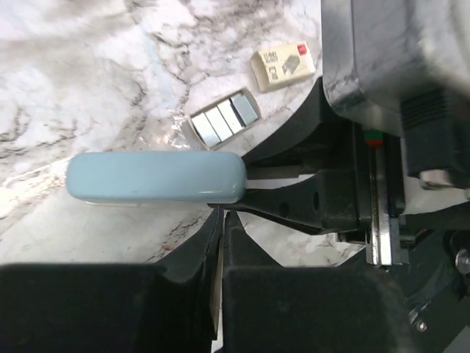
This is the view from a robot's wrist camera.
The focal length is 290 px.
Check whether the width of the pale blue rounded bar at (103, 176) is under 5 centimetres. Answer: Yes.
Can you tell how far the pale blue rounded bar at (103, 176) is from the camera? Answer: 15.9 centimetres.
Figure out the length of the pale blue rounded bar at (103, 176). Answer: 10.1 centimetres.
